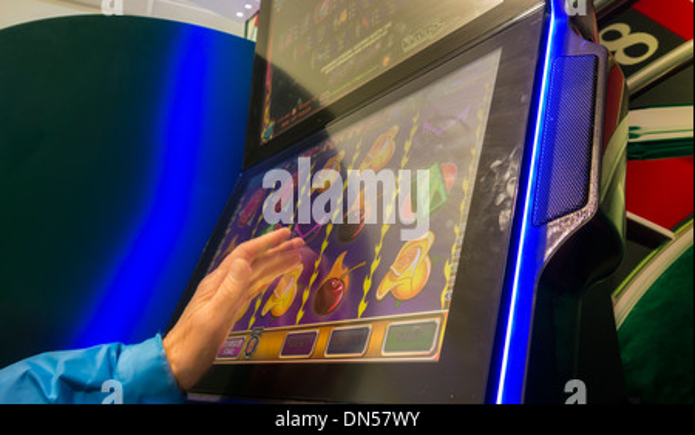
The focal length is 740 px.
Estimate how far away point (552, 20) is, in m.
0.80
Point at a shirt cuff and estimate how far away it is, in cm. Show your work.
Pixel: (147, 374)
Edge pixels: (128, 346), (167, 403)
Size in pixels = √((167 − 128)² + (403 − 346)²) = 69 px
Real size ≈ 8.8 cm
Distance = focal length × real size ÷ size in pixels = 740 × 8.8 ÷ 69 = 94.4 cm
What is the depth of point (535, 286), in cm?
66.2
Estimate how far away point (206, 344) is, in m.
0.96
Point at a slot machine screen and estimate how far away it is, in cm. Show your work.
Pixel: (386, 241)
Edge pixels: (278, 398), (541, 3)
Size in pixels = √((541 − 278)² + (398 − 3)²) = 475 px
Real size ≈ 54.2 cm
Distance = focal length × real size ÷ size in pixels = 740 × 54.2 ÷ 475 = 84.4 cm
